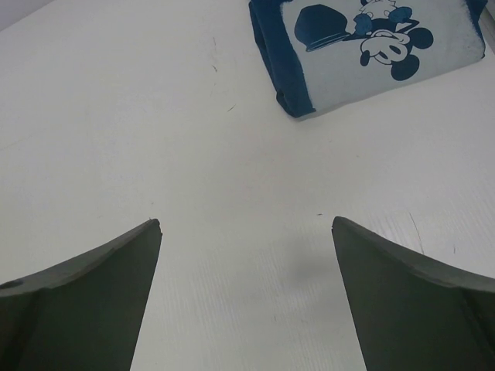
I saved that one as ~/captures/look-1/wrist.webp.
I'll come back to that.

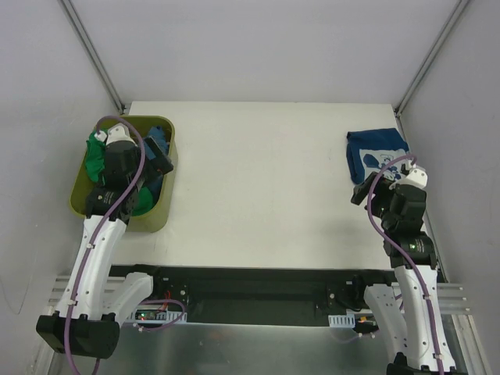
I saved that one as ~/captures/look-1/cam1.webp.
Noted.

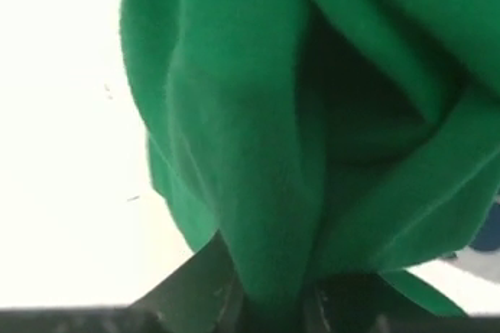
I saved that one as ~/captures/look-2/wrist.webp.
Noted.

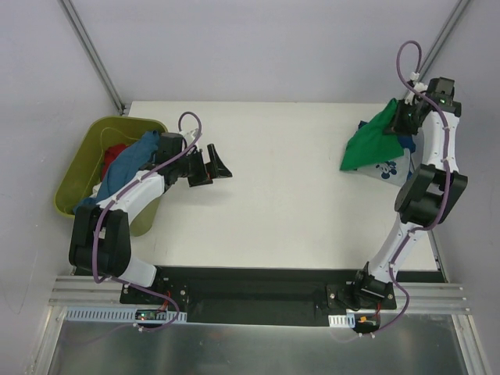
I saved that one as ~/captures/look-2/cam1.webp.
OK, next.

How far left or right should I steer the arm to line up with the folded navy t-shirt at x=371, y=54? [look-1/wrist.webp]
Looks like 5.0 inches right.

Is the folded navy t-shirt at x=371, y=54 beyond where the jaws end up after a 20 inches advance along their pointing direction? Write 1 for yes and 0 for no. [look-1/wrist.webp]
0

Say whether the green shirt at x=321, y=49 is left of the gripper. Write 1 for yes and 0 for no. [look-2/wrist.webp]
0

